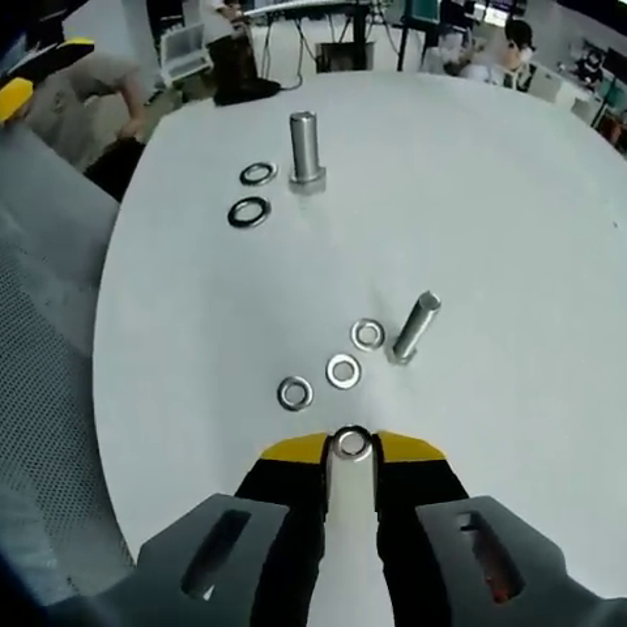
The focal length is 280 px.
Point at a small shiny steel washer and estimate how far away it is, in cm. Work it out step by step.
Pixel: (344, 384)
Edge pixels: (327, 371), (361, 371)
Size in pixels = 361 - 327 = 34 px
Physical size ≈ 1.8 cm
Distance = focal length · physical size / size in pixels = 280 · 1.8 / 34 = 14.8 cm
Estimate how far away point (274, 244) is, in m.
0.184
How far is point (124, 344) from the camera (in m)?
0.150
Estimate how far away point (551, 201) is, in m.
0.222
